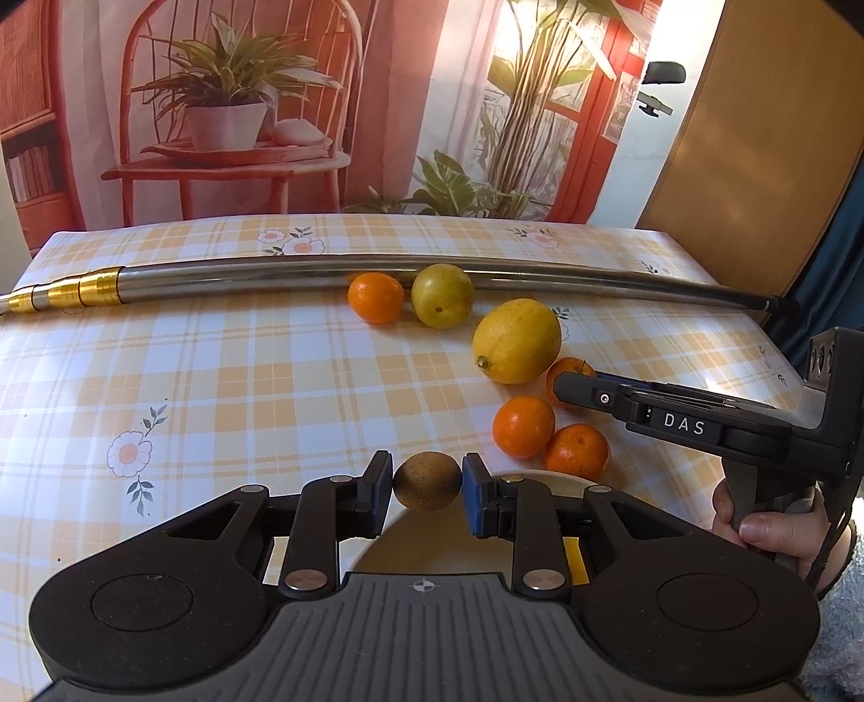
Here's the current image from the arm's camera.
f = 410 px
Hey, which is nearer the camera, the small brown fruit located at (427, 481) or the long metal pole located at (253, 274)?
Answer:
the small brown fruit
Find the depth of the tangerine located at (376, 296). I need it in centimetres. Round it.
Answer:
about 28 cm
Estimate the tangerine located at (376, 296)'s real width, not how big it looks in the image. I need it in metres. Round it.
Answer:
about 0.04 m
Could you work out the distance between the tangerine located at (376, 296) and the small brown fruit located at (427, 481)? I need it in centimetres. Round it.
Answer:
about 17 cm
